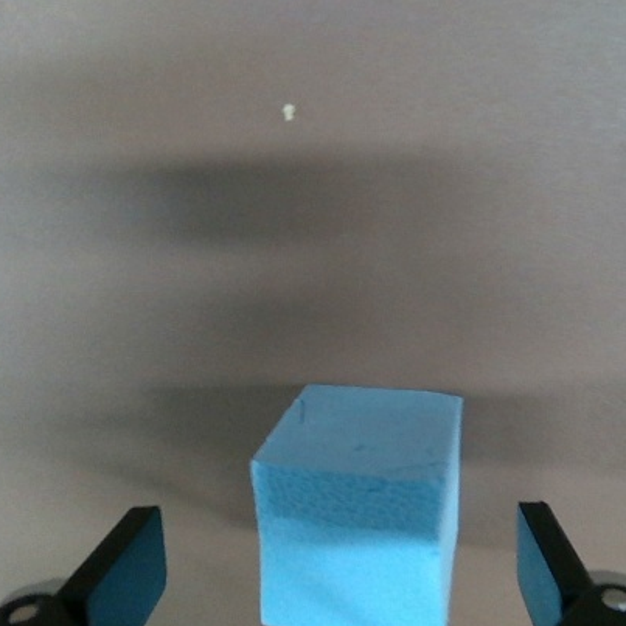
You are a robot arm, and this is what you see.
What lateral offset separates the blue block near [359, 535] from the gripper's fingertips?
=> right by 0.005 m
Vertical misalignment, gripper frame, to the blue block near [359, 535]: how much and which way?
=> down by 0.006 m
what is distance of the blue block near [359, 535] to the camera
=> 0.165 m
